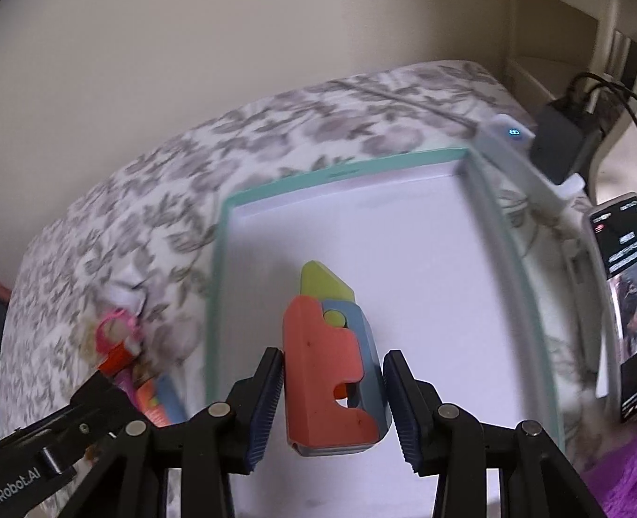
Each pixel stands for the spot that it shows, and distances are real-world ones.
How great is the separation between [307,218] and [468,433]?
219 mm

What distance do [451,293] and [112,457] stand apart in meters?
0.211

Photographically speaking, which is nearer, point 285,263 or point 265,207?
point 285,263

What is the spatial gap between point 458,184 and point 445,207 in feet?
0.102

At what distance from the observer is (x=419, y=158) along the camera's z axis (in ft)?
0.753

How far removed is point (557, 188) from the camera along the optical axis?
0.583 feet

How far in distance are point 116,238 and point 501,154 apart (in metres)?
0.492

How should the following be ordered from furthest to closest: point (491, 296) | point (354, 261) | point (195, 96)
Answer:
point (195, 96) → point (354, 261) → point (491, 296)

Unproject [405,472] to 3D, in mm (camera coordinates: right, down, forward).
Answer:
(55, 137, 143)

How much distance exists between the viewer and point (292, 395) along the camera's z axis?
10.0 centimetres

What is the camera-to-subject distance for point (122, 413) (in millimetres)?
109

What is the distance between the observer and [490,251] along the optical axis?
0.645 ft

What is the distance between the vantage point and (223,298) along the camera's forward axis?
0.231 meters

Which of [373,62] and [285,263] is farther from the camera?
[373,62]

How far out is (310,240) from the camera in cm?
24.5

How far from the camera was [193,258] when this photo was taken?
11.02 inches

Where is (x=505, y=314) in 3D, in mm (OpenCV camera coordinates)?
(133, 38, 173)

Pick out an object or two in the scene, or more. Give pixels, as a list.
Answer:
- glowing smartphone screen (630, 301)
